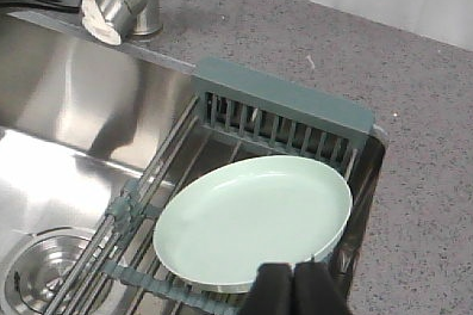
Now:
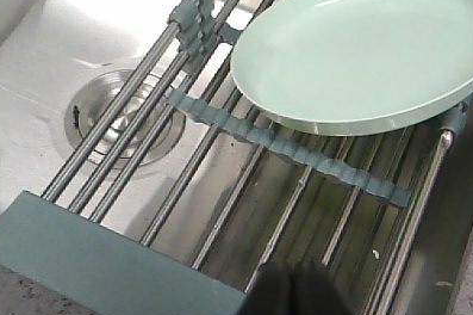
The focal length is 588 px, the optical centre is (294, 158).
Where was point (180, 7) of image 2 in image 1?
[115, 203]
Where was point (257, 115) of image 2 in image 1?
[174, 277]
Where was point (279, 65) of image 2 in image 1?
[190, 235]
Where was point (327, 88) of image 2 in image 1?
[227, 253]
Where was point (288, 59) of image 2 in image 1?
[198, 229]
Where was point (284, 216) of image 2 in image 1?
out of view
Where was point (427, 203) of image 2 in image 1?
out of view
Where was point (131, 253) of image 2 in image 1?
out of view
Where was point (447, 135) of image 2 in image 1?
hidden
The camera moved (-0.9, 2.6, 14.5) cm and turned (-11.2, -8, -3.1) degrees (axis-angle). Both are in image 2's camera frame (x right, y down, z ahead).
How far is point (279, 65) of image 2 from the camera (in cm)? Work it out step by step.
Same point in image 1: (190, 235)
Lens distortion: small
Without the rotation = (190, 235) rotated by (11.2, 8, 3.1) degrees = (273, 116)
Disparity in y = 116 - 65 = 51 px
Pixels from centre = 116 - 158 = -42 px
Depth = (focal length * move down - pixels from centre * move ahead) / disparity = (588 * 2.6 - (-42) * 14.5) / 51 = (1528.8 - (-609)) / 51 = 2137.8 / 51 = 41.9 cm
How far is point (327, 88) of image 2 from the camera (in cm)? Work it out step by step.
Same point in image 1: (227, 253)
Lens distortion: small
Without the rotation = (227, 253) rotated by (11.2, 8, 3.1) degrees = (308, 135)
Disparity in y = 135 - 88 = 47 px
Pixels from centre = 135 - 158 = -23 px
Depth = (focal length * move down - pixels from centre * move ahead) / disparity = (588 * 2.6 - (-23) * 14.5) / 47 = (1528.8 - (-333.5)) / 47 = 1862.3 / 47 = 39.6 cm
